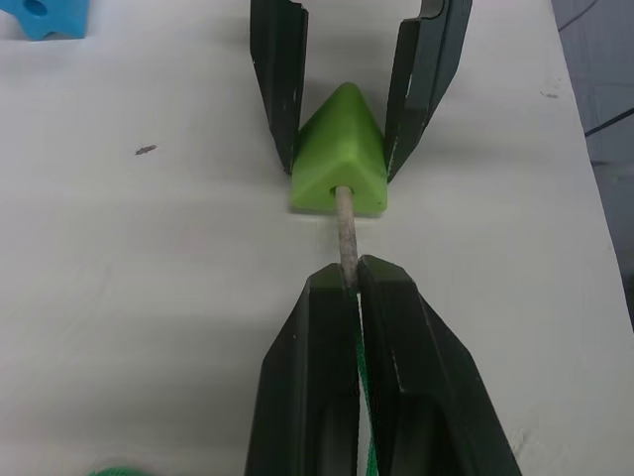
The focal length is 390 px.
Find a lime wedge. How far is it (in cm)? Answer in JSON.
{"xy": [340, 154], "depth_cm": 11.1}
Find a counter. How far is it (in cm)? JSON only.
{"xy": [150, 278], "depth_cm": 12.1}
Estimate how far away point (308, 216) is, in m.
0.130
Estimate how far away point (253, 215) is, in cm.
13.0
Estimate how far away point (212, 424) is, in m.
0.106
